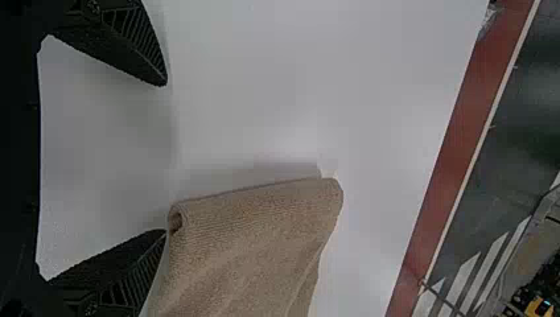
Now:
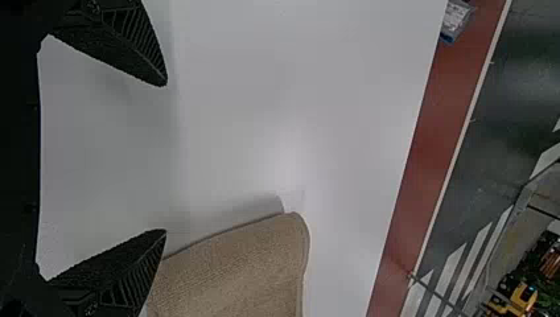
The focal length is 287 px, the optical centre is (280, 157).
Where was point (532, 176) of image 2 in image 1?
[553, 186]
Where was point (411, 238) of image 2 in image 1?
[423, 244]
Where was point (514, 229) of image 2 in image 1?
[531, 240]
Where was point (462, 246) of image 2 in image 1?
[476, 255]
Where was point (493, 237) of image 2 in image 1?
[508, 248]
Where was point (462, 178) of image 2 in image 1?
[479, 186]
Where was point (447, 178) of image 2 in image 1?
[463, 185]
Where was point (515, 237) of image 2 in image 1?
[532, 248]
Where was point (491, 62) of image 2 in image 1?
[515, 66]
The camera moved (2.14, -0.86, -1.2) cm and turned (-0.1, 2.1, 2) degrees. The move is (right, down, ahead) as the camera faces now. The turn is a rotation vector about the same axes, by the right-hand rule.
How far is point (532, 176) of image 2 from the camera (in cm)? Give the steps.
In image 1: (553, 186)
Lens distortion: small
Without the rotation = (553, 186) rotated by (0.1, -2.1, -2) degrees = (534, 175)
Disparity in x = 534 − 532 = 2 px, too small to triangulate
Estimated depth ≈ 507.4 cm
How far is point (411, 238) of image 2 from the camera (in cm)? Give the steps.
In image 1: (423, 244)
Lens distortion: small
Without the rotation = (423, 244) rotated by (0.1, -2.1, -2) degrees = (413, 237)
Disparity in x = 413 − 411 = 2 px, too small to triangulate
Estimated depth ≈ 279.5 cm
